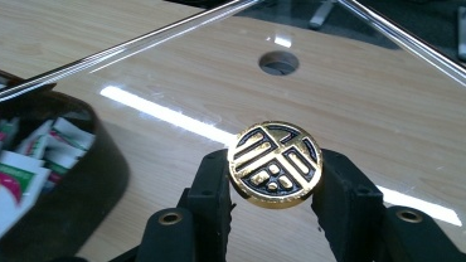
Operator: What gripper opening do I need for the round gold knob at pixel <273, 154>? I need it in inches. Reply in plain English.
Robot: Approximately 1.2 inches.
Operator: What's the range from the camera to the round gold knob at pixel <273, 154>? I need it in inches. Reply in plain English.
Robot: Depth: 3.7 inches.
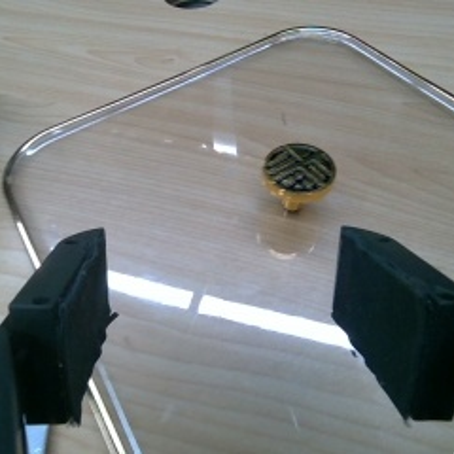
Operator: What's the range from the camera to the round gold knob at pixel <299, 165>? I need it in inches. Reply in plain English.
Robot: Depth: 7.4 inches.
